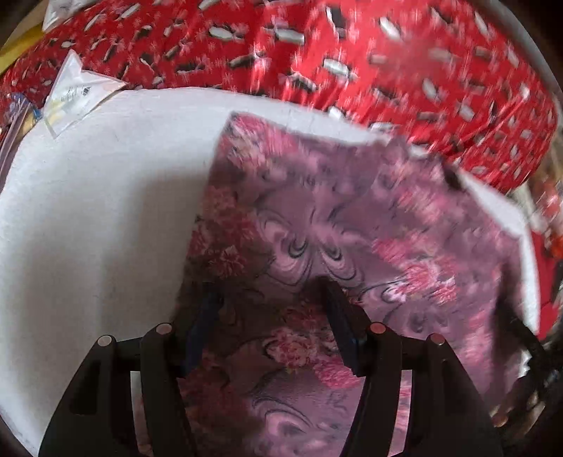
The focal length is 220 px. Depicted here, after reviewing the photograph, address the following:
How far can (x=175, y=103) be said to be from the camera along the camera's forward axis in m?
0.22

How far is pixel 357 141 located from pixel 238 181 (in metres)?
0.15

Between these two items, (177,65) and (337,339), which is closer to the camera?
(337,339)

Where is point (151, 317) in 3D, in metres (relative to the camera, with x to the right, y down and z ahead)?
(-0.073, 0.053, 0.109)

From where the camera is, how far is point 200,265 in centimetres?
11.9

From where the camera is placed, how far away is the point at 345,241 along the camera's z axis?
0.14 m

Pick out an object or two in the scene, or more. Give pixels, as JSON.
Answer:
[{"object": "clear plastic packet", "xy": [77, 95]}]

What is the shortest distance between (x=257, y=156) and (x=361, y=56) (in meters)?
0.22

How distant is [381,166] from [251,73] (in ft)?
0.73

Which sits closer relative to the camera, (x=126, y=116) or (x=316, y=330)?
(x=316, y=330)

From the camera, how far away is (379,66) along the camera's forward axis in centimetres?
20.3

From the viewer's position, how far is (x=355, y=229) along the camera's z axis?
13.9 cm

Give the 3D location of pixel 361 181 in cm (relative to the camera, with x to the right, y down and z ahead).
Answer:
(7.0, -3.8, 15.6)

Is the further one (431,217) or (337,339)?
(431,217)

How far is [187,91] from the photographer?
0.25m

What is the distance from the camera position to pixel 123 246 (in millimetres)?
126

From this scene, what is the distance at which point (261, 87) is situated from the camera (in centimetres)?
26.9

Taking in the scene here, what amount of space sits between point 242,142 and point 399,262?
0.14 metres
